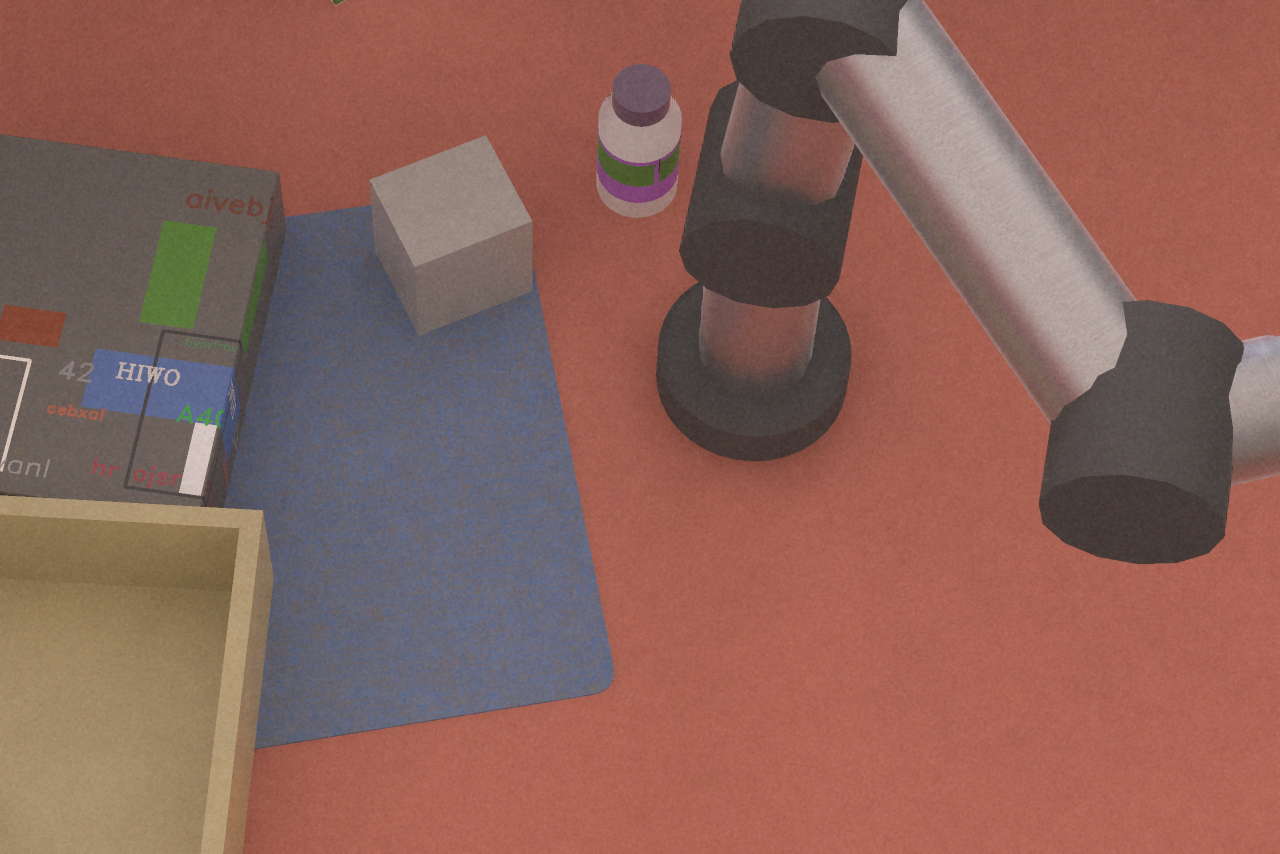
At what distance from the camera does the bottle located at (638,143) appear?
1.70 meters
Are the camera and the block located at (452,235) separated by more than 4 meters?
no
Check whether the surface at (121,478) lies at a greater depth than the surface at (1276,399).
yes
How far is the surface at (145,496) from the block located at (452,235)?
0.21 meters
